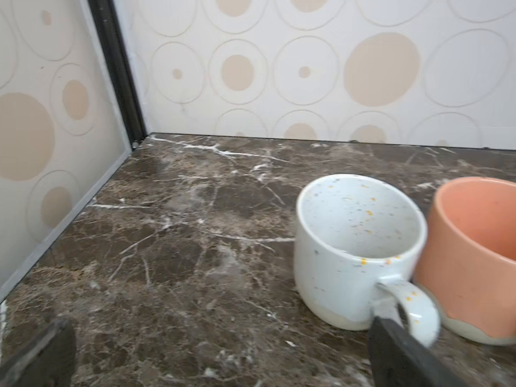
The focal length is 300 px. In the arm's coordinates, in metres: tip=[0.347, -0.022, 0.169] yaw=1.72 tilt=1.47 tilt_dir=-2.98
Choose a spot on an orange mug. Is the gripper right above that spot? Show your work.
Orange mug: pixel (495, 231)
Going straight down, the gripper lands: below the image
Offset right in the image ≈ 0.229 m
Offset up in the image ≈ 0.132 m
Image right, in the arm's axes = (cos(yaw), sin(yaw)) = (cos(1.72), sin(1.72)) = (-0.149, 0.989)
Image up, in the arm's axes = (-sin(yaw), cos(yaw)) = (-0.989, -0.149)
Move = offset right × image right + offset up × image up = 0.229 × (-0.149, 0.989) + 0.132 × (-0.989, -0.149) = (-0.165, 0.207) m
Goal = tip + move = (0.347, -0.022) + (-0.165, 0.207) = (0.182, 0.185) m
Distance to move = √((-0.165)² + 0.207²) = 0.265 m
Lined up (within 0.02 m)? 0.265 ≥ 0.02, so no
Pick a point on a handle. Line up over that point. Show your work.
Handle: pixel (422, 314)
Going straight down, the gripper lands: below the image
Offset right in the image ≈ 0.113 m
Offset up in the image ≈ 0.051 m
Image right, in the arm's axes = (cos(yaw), sin(yaw)) = (cos(1.72), sin(1.72)) = (-0.149, 0.989)
Image up, in the arm's axes = (-sin(yaw), cos(yaw)) = (-0.989, -0.149)
Move = offset right × image right + offset up × image up = 0.113 × (-0.149, 0.989) + 0.051 × (-0.989, -0.149) = (-0.067, 0.104) m
Goal = tip + move = (0.347, -0.022) + (-0.067, 0.104) = (0.280, 0.082) m
Distance to move = √((-0.067)² + 0.104²) = 0.124 m
Already lined up (within 0.02 m)? 0.124 ≥ 0.02, so no
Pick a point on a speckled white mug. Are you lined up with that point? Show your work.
Speckled white mug: pixel (360, 237)
Going straight down, the gripper lands: below the image
Offset right in the image ≈ 0.127 m
Offset up in the image ≈ 0.156 m
Image right, in the arm's axes = (cos(yaw), sin(yaw)) = (cos(1.72), sin(1.72)) = (-0.149, 0.989)
Image up, in the arm's axes = (-sin(yaw), cos(yaw)) = (-0.989, -0.149)
Move = offset right × image right + offset up × image up = 0.127 × (-0.149, 0.989) + 0.156 × (-0.989, -0.149) = (-0.173, 0.102) m
Goal = tip + move = (0.347, -0.022) + (-0.173, 0.102) = (0.174, 0.080) m
Distance to move = √((-0.173)² + 0.102²) = 0.201 m
Lined up (within 0.02 m)? 0.201 ≥ 0.02, so no
